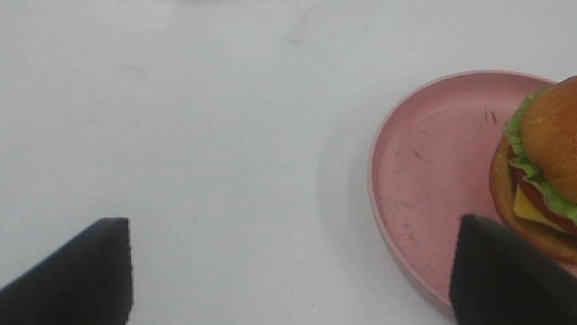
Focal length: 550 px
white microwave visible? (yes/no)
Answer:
no
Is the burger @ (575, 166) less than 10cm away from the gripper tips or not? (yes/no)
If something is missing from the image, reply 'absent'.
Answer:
no
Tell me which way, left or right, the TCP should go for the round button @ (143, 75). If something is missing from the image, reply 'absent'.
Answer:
absent
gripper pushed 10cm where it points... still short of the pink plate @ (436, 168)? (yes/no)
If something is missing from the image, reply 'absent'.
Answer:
yes
